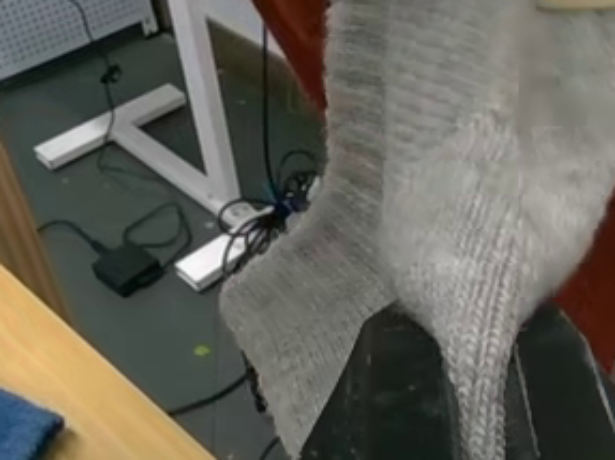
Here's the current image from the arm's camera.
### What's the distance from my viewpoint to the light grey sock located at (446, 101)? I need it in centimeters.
Approximately 9.2 centimeters

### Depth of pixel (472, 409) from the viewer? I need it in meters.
Approximately 0.071 meters

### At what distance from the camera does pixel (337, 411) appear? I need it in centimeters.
Approximately 7.0 centimeters

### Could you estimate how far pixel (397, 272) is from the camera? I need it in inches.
Approximately 3.4 inches

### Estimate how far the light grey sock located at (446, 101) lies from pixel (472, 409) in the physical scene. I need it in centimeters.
Approximately 3.6 centimeters

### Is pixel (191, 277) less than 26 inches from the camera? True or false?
False

